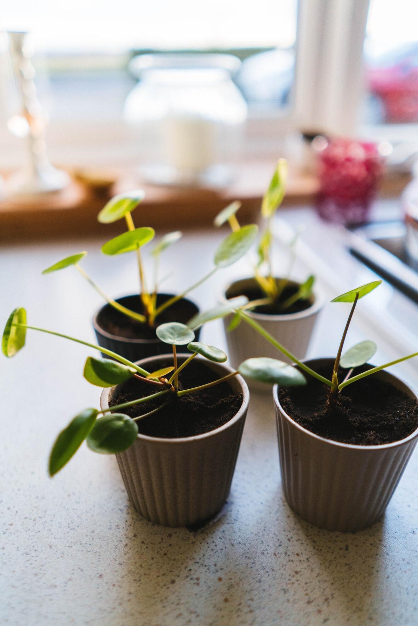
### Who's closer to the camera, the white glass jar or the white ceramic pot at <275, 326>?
That's the white ceramic pot.

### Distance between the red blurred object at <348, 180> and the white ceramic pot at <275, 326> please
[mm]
Around 287 mm, point to point.

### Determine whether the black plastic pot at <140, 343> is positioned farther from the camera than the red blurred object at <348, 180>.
No

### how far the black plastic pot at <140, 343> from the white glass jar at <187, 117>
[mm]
It's about 384 mm.

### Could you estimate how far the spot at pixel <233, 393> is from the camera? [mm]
That's 394 mm.

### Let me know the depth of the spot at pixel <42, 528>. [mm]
Depth: 387 mm.

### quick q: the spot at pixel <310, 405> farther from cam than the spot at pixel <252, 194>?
No

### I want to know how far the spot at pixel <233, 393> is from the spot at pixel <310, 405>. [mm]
About 43 mm, straight-line.

